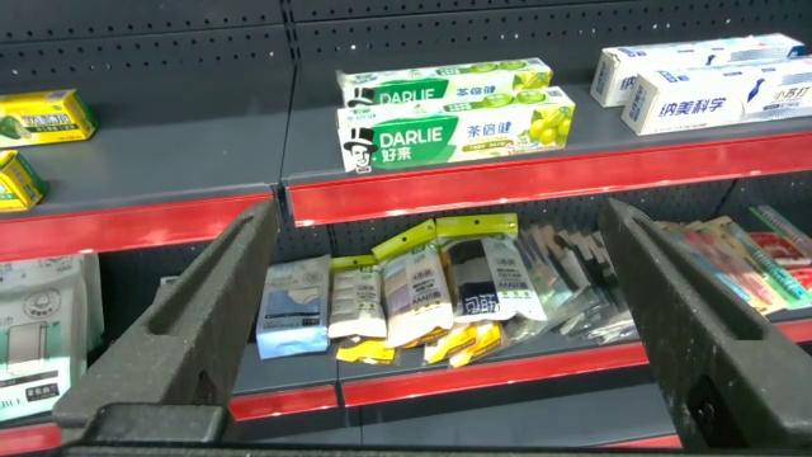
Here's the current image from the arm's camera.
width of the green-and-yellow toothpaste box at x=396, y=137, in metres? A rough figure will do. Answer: about 0.06 m
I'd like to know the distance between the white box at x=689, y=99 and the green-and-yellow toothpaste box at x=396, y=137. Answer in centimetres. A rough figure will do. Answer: about 29 cm
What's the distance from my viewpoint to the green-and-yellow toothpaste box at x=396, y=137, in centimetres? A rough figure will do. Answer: about 39 cm
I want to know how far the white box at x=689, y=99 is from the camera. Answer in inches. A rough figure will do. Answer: about 16 in
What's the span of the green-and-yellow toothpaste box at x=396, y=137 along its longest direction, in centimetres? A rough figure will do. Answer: about 22 cm
